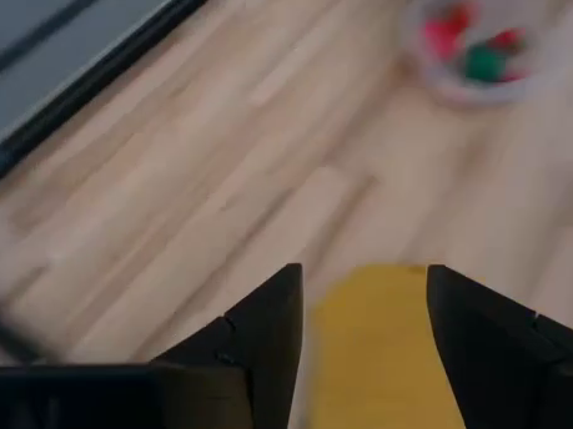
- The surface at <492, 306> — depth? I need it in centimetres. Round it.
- The camera is 8 centimetres from the surface at <492, 306>.
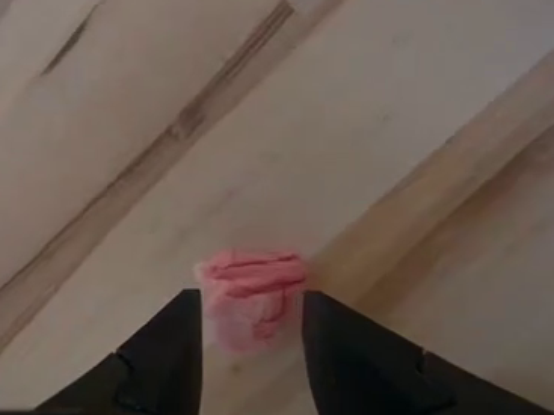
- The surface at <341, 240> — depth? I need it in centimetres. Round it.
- The camera is 13 centimetres from the surface at <341, 240>.
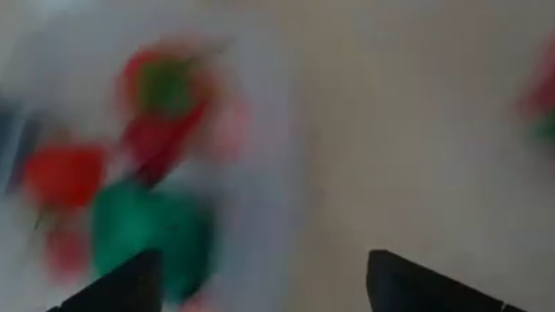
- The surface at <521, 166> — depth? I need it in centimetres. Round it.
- The camera is 14 centimetres from the surface at <521, 166>.
